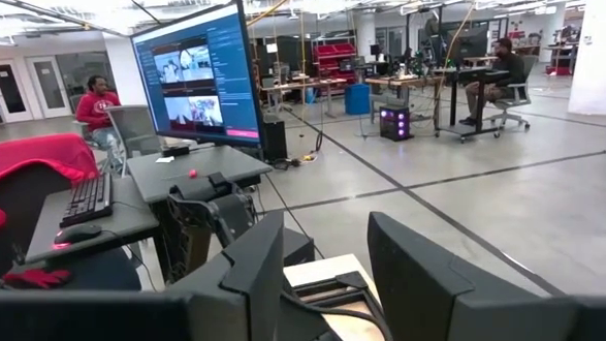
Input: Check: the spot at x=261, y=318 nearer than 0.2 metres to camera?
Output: yes
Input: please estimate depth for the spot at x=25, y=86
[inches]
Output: Looks like 191.8 inches.
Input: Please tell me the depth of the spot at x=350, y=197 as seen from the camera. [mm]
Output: About 3365 millimetres.
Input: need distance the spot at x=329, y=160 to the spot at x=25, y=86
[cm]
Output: Somewhere around 470.2 centimetres.
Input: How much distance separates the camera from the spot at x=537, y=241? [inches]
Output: 96.3 inches from the camera.
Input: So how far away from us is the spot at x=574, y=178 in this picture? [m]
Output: 3.419 metres or so.
